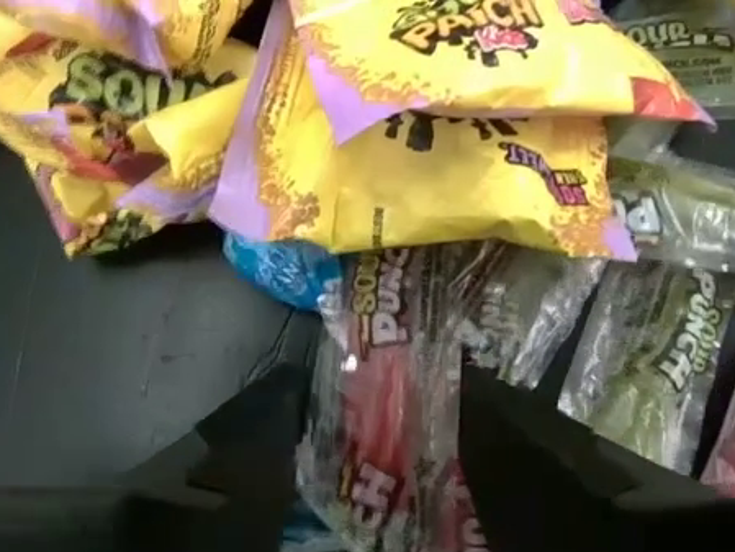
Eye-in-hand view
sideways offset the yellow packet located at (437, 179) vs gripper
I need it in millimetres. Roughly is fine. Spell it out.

Eight millimetres to the right

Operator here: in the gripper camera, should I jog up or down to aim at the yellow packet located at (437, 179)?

Up

